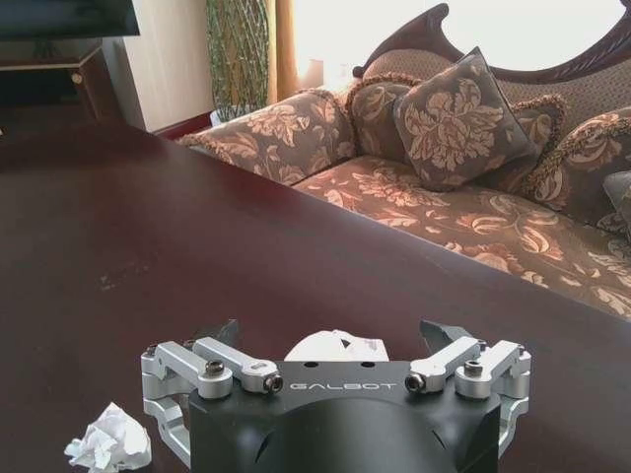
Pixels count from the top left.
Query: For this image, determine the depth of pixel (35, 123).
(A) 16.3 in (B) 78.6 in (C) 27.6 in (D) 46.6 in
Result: B
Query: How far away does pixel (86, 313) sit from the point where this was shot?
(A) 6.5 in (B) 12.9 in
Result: B
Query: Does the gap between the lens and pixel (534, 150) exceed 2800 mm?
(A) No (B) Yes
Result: A
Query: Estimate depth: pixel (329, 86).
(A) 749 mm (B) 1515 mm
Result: B
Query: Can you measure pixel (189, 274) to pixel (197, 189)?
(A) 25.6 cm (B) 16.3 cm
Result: B
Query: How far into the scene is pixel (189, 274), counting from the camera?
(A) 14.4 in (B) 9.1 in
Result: A
